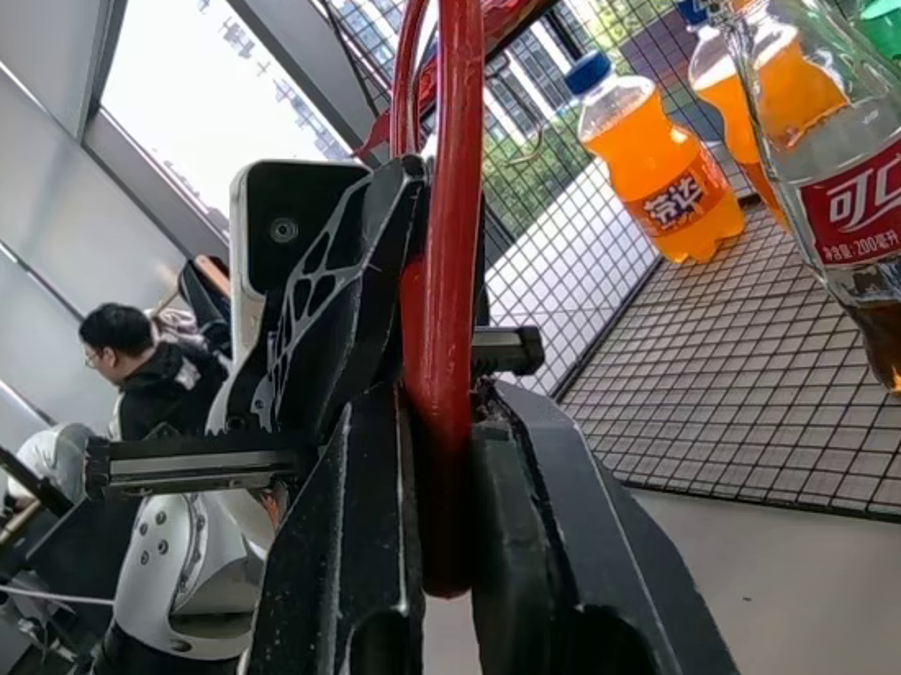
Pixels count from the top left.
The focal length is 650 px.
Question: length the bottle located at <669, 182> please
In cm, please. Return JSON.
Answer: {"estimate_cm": 15.0}

